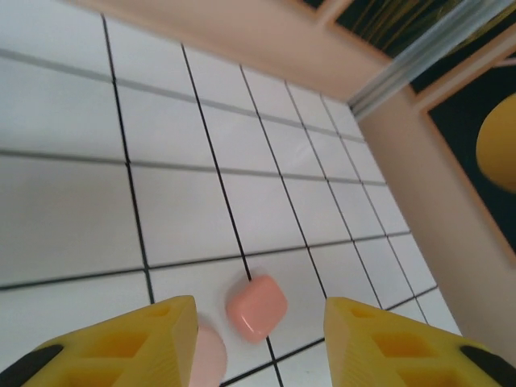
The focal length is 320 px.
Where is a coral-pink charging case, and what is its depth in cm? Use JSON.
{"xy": [256, 306], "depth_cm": 27.7}
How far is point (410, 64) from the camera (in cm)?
64.3
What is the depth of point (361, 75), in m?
0.67
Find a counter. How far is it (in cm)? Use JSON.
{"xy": [73, 210], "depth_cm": 24.3}
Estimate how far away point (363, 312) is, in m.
0.08
